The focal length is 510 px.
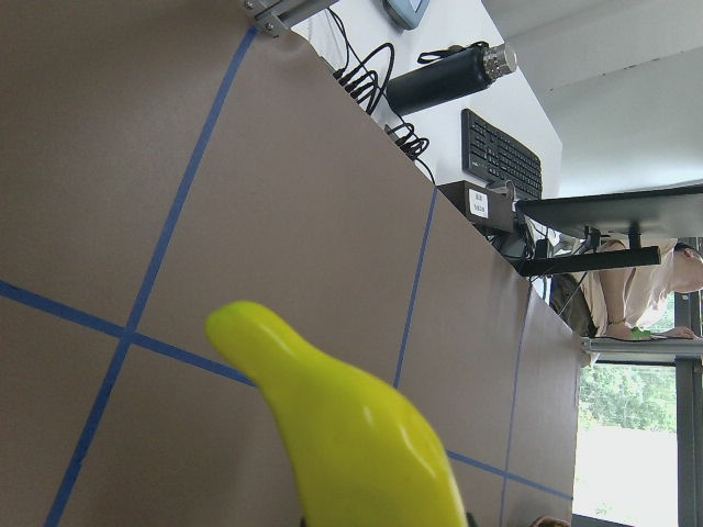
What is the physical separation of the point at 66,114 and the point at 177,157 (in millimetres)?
100

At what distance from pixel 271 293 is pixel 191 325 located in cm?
10.4

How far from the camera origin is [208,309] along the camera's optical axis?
49.9 centimetres

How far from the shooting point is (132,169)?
450 mm

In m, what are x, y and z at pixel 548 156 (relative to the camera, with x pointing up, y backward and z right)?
(0.335, -1.561, 0.603)

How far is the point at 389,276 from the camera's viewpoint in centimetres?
73.0

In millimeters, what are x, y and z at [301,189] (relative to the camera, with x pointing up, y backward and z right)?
(91, -608, -60)

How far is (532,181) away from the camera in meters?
1.401

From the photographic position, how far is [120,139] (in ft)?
1.457

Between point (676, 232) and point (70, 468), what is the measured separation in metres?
1.171

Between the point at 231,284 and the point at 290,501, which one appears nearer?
the point at 231,284

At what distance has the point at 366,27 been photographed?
0.900m

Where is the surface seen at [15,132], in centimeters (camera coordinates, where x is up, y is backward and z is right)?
(10.1, -38.2, -25.3)

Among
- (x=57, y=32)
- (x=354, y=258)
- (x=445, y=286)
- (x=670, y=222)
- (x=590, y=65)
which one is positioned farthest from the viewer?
(x=590, y=65)

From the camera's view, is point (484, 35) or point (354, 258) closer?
point (354, 258)

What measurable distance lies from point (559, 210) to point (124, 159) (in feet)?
2.708

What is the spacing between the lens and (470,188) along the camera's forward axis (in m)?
1.023

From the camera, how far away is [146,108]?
0.465 metres

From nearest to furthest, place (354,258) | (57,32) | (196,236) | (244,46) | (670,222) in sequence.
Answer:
(57,32), (196,236), (244,46), (354,258), (670,222)

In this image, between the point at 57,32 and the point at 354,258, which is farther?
the point at 354,258

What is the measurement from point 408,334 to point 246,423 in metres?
0.305

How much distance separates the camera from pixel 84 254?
414mm

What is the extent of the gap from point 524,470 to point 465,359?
1.089 feet
